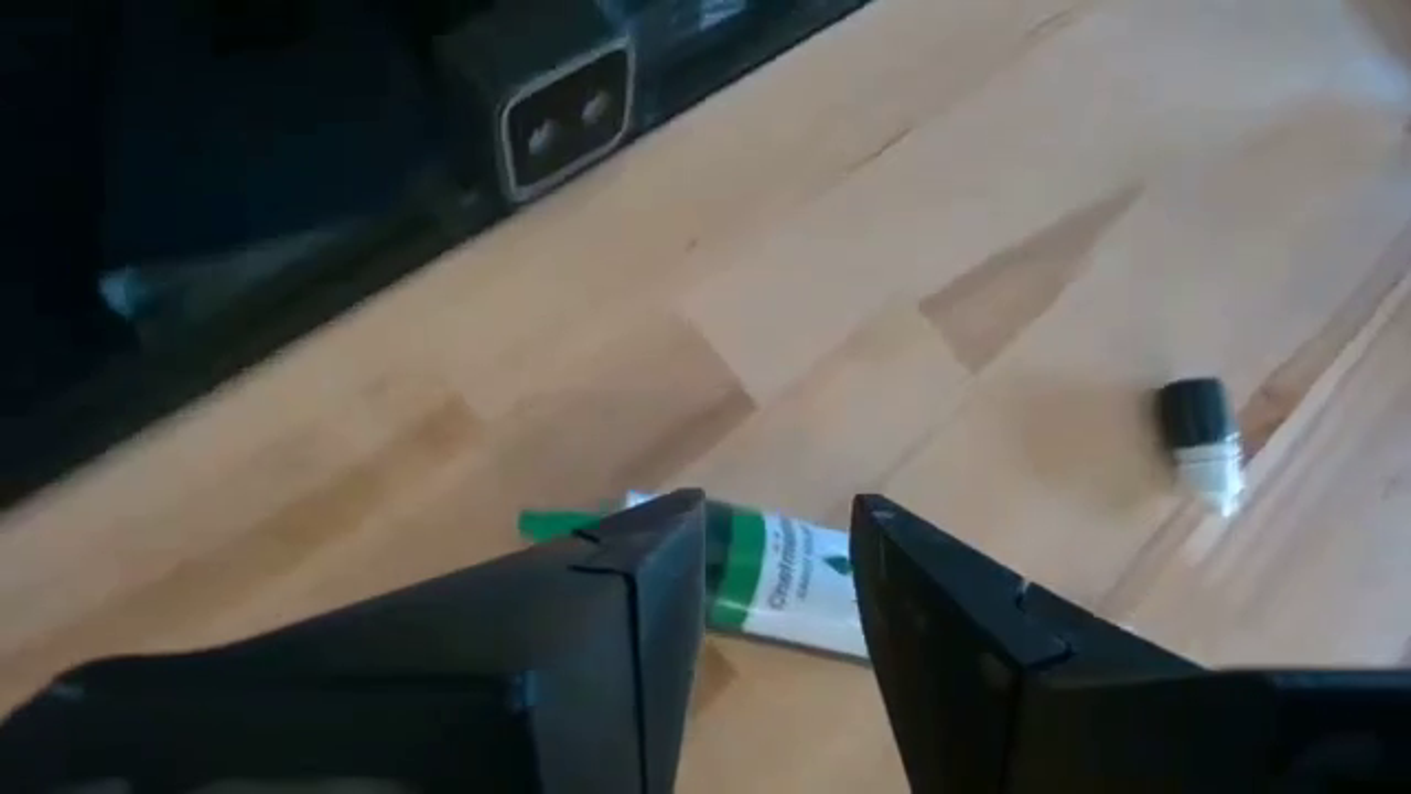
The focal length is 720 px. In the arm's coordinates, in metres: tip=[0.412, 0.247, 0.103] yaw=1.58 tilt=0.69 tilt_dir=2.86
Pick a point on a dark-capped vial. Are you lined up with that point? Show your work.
Dark-capped vial: pixel (1198, 431)
Going straight down, the gripper lands at: (675, 564)
Gap right in the picture: about 0.179 m
Gap up in the picture: about 0.047 m
Picture right, in the arm's axes = (cos(yaw), sin(yaw)) = (cos(1.58), sin(1.58)) = (-0.009, 1.000)
Picture up, in the arm's axes = (-sin(yaw), cos(yaw)) = (-1.000, -0.009)
Move = gap right * picture right + gap up * picture up = 0.179 * (-0.009, 1.000) + 0.047 * (-1.000, -0.009) = (-0.049, 0.179) m
Goal = tip + move = (0.412, 0.247) + (-0.049, 0.179) = (0.363, 0.426) m
Length of the move = sqrt((-0.049)^2 + 0.179^2) = 0.186 m
Lined up (within 0.02 m)? 0.186 >= 0.02, so no
